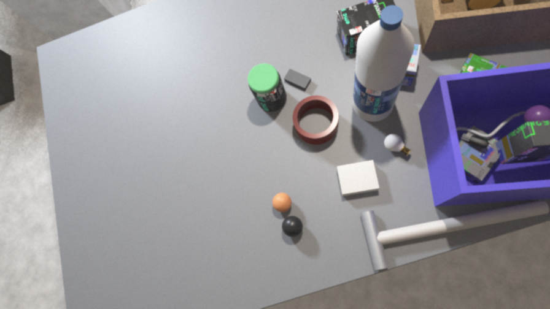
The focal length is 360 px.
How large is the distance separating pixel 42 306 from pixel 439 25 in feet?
6.684

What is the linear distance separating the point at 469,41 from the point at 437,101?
0.781ft

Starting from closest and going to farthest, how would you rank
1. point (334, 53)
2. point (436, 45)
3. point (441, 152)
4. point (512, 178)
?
point (441, 152) → point (512, 178) → point (436, 45) → point (334, 53)

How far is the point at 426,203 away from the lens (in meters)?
0.727

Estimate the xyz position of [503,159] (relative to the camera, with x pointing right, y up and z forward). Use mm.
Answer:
(396, -8, 632)

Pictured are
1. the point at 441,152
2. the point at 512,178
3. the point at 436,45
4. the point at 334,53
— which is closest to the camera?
the point at 441,152

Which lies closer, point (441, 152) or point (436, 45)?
point (441, 152)

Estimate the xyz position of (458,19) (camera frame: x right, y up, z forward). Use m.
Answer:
(0.349, 0.258, 0.695)

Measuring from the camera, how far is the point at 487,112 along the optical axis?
750 millimetres

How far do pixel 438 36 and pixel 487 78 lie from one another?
0.181m

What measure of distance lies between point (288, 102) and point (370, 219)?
1.035ft

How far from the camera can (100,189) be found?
86.0 centimetres

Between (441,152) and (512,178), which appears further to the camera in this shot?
(512,178)

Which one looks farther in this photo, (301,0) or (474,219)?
(301,0)

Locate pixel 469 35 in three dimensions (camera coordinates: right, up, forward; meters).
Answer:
(0.398, 0.244, 0.747)

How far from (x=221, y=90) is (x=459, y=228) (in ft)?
1.934

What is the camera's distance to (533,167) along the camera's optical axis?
70.8 cm

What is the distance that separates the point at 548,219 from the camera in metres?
0.683

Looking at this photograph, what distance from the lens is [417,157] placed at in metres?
0.753

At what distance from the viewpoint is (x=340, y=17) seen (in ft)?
2.550

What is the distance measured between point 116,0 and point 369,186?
1.831 metres

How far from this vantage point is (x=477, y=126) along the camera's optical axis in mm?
746

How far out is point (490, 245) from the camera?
4.904 feet
